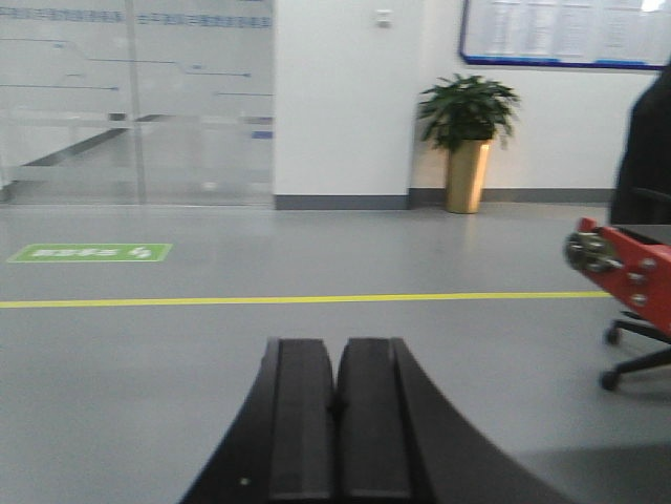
What's the camera's distance to the red fixture near (629, 274)? In feet, please. Leave out the unit.
2.5
Estimate how far from the lens the spot at pixel (526, 277) is. In feet, please. Leave out the unit.
8.4
Distance, the red fixture near (629, 274) to the spot at pixel (437, 400)? In feet, please. Leave out the unit.
2.6
Estimate the distance from the camera to the spot at pixel (231, 442). In feet, please. Leave out the unit.
0.3
What's the camera's distance to the spot at pixel (437, 400)? In feet, please. Leave out the unit.
0.4
Camera-to-spot at pixel (582, 266) range? In feet, please. Leave out the unit.
3.1
